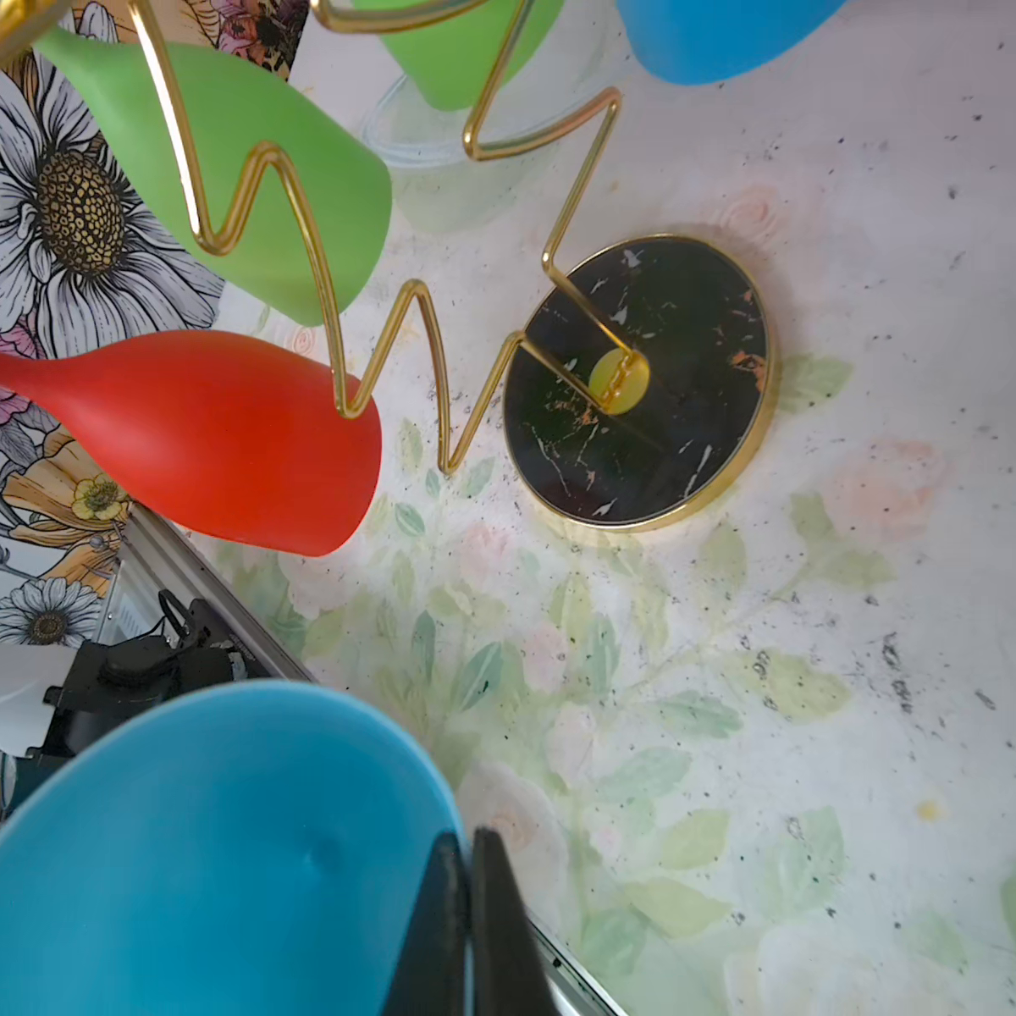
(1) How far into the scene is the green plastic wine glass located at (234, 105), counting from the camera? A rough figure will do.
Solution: 216 mm.
